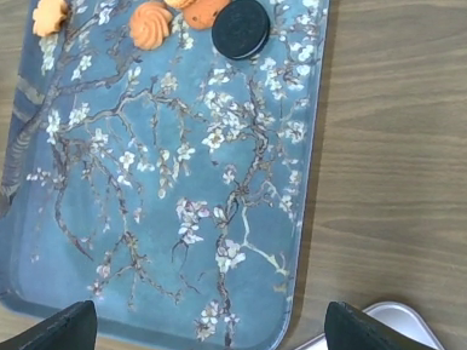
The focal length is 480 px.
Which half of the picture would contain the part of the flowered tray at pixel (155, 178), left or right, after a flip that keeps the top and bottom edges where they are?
right

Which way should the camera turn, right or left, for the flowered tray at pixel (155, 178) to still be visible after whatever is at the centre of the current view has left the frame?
left

